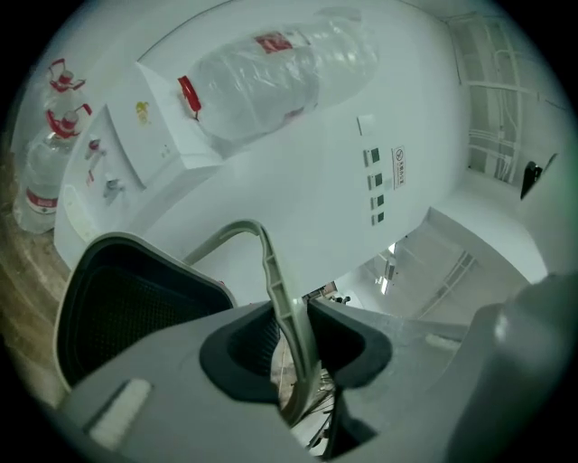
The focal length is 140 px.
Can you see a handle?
Yes
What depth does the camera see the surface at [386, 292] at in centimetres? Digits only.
410.4
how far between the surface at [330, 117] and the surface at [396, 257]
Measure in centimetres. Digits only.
388.7
